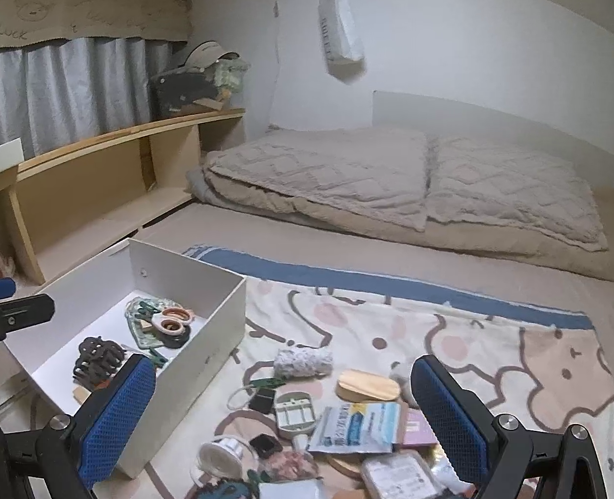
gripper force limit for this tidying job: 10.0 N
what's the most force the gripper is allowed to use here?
the gripper can use up to 10.0 N.
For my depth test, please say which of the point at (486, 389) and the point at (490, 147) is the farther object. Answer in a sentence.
As for the point at (486, 389) and the point at (490, 147), the farther away is the point at (490, 147).
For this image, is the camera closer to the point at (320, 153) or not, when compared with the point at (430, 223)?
No
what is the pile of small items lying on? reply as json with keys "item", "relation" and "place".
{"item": "pile of small items", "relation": "on", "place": "blanket with cartoon animals"}
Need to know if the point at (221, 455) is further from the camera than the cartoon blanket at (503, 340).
No
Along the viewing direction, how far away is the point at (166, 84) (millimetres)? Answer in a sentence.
Along the camera's viewing axis, the point at (166, 84) is 1021 mm out.
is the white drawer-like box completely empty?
no, there are things in it
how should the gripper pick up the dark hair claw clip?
grip it gently around its middle so the prongs don't snap or snag on anything.
